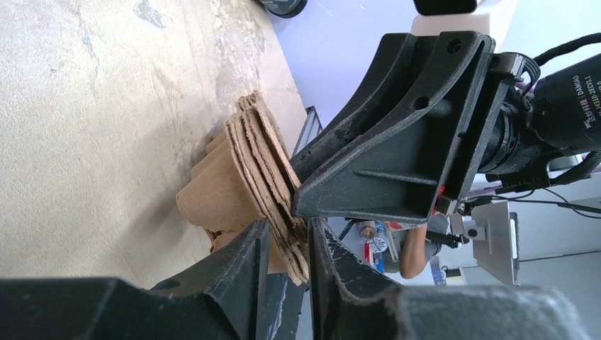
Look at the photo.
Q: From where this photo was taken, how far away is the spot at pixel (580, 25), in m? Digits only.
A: 0.531
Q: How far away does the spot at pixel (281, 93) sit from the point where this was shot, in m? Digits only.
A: 0.542
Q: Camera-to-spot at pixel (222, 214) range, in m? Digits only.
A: 0.160
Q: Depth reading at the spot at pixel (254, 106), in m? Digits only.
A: 0.159
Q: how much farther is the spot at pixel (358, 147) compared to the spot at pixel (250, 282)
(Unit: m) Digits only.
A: 0.050
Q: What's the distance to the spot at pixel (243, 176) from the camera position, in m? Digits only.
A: 0.144
